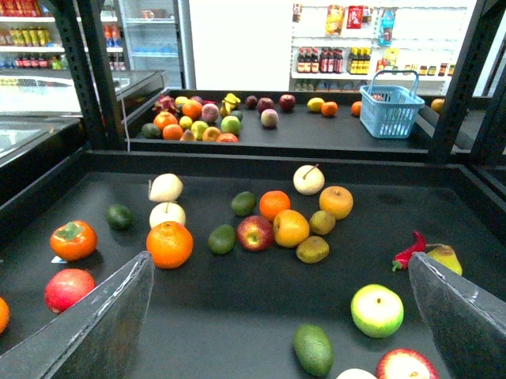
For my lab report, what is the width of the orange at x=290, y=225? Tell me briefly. Something like 0.08 meters.
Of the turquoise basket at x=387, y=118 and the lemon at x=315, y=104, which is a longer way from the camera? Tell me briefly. My answer is the lemon.
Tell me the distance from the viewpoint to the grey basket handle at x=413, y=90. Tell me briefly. It's about 1.42 meters away.
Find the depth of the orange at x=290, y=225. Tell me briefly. Around 0.71 meters.
